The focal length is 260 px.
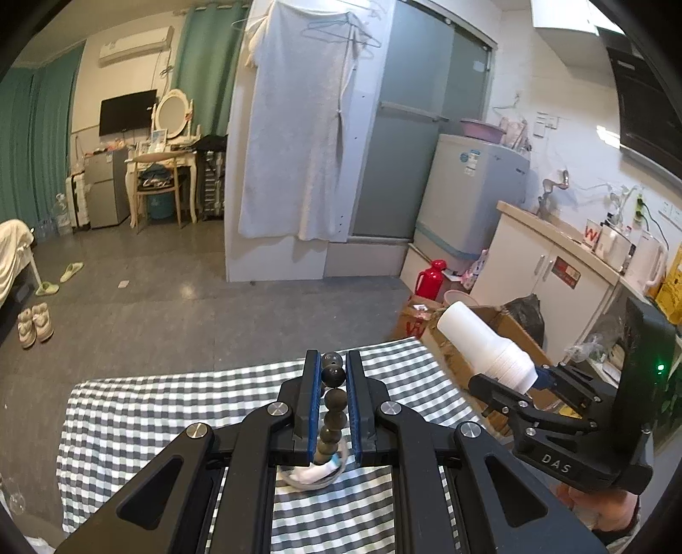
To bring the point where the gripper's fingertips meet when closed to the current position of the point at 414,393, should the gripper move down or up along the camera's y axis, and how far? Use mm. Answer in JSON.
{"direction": "down", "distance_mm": 111}

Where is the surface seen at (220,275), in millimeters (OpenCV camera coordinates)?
(-693, -102, 1546)

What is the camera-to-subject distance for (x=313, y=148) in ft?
3.855

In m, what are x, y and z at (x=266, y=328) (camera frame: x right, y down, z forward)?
(-0.311, 0.175, 1.233)

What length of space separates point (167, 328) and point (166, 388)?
1008 mm

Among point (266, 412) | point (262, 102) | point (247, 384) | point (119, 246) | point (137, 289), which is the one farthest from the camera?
point (119, 246)

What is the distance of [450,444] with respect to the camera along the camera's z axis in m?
0.061

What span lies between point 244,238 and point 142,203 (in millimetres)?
1751

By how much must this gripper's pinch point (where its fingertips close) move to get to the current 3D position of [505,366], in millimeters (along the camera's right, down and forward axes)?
(130, 20, 27)

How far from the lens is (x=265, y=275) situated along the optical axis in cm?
154.3

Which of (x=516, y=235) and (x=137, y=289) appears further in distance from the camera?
(x=137, y=289)

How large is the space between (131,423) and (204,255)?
1711 millimetres

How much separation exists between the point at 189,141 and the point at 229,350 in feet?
7.069

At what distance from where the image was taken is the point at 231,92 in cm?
194.0

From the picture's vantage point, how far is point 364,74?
1046 millimetres

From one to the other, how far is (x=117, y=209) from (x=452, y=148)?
299.5cm

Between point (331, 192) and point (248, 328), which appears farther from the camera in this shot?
point (331, 192)

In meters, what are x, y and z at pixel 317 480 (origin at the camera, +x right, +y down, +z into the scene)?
(-0.013, 0.187, 0.212)

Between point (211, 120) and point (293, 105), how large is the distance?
1.678 m

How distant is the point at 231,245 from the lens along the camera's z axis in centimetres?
136.8

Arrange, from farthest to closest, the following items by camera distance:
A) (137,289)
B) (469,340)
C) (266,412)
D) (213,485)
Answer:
1. (137,289)
2. (469,340)
3. (266,412)
4. (213,485)

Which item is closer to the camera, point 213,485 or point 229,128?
point 213,485

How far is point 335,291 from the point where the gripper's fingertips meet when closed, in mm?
1468

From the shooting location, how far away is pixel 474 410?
322 millimetres

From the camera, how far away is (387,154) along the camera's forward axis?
1.375 metres

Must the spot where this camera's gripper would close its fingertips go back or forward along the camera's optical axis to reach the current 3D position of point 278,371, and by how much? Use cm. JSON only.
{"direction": "forward", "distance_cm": 21.2}

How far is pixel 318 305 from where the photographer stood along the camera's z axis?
1.460m
